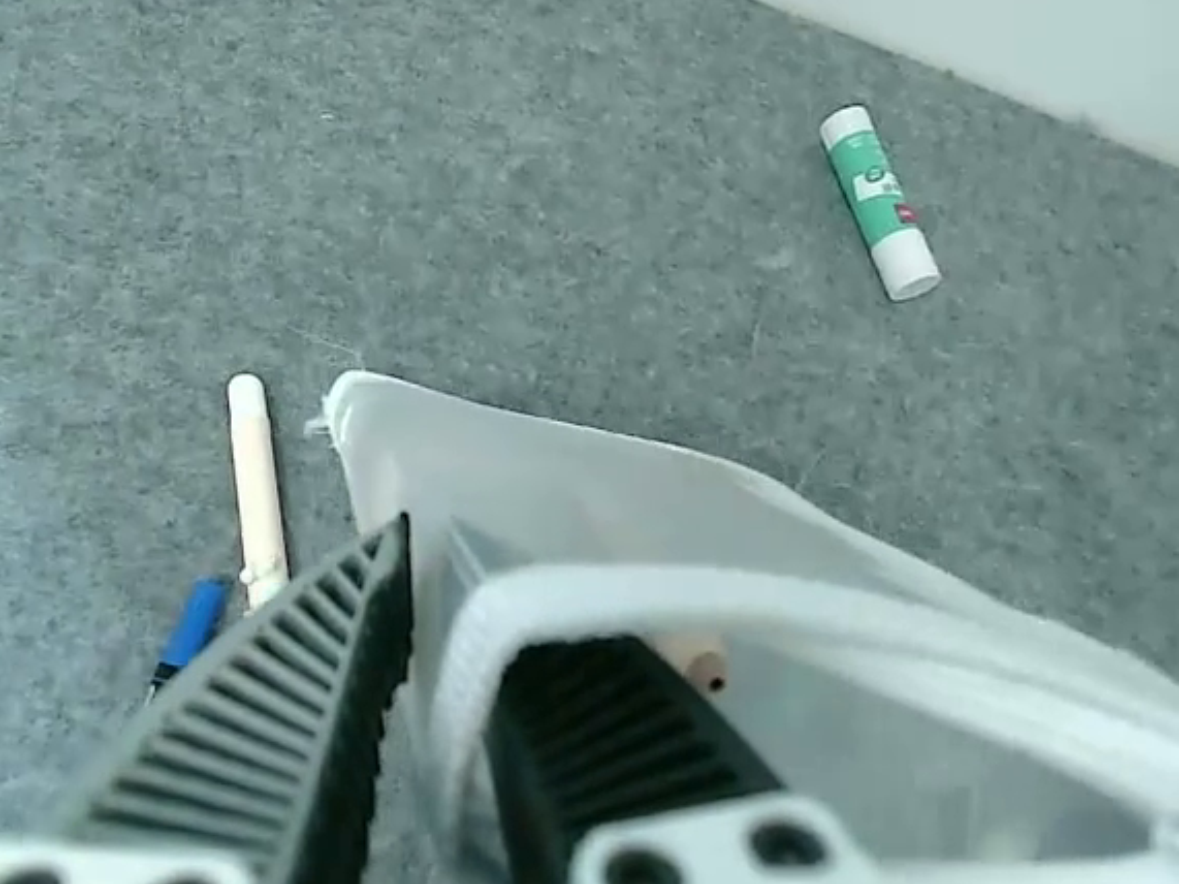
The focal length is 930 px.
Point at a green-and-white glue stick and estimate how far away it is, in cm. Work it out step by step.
Location: (886, 222)
Opposite edges: (854, 213), (901, 193)
Size in pixels = sqrt((901 - 854)^2 + (213 - 193)^2) = 51 px
Physical size: about 2.2 cm
Distance = focal length * physical size / size in pixels = 930 * 2.2 / 51 = 40.1 cm
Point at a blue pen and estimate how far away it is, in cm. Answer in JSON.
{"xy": [209, 597], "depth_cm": 30.4}
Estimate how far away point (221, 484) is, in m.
0.327
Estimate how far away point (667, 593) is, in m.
0.112
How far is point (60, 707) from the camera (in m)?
0.294
